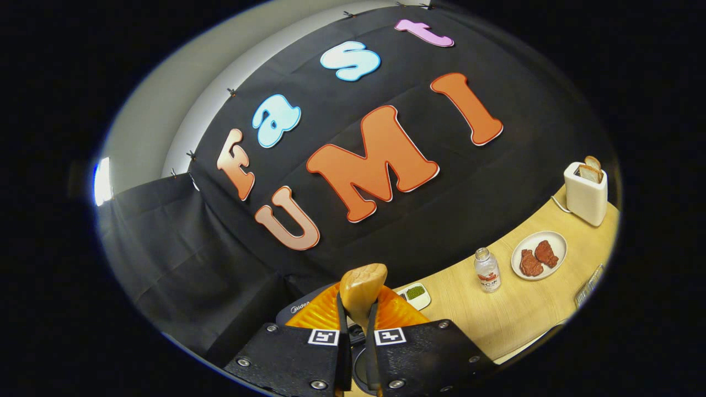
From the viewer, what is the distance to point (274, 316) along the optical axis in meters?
0.616

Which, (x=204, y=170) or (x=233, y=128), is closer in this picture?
(x=233, y=128)

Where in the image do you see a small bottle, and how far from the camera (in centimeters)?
[487, 269], 31.5 centimeters

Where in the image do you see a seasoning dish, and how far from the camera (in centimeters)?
(415, 294), 55.2 centimeters

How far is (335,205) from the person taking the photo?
24.55 inches

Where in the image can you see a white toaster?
[586,190]

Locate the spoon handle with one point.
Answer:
[361, 286]

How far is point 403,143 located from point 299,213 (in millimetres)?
473

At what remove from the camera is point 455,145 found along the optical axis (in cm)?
47.0

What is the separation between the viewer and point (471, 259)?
0.533 meters

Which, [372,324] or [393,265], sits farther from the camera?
[393,265]

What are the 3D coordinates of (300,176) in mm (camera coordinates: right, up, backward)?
(-197, 106, -611)

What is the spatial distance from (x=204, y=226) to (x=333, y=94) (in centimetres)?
93.2

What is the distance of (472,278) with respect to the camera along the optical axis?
0.448 metres

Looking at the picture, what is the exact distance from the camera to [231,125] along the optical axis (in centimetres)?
60.7

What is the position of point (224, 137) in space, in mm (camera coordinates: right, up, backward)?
(-642, 361, -632)

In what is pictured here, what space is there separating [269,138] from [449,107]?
0.652 meters

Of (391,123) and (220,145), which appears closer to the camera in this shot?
(391,123)

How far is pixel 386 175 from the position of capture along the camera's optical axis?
0.544 meters

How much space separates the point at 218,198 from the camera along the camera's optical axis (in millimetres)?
760

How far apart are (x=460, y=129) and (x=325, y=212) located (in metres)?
0.571
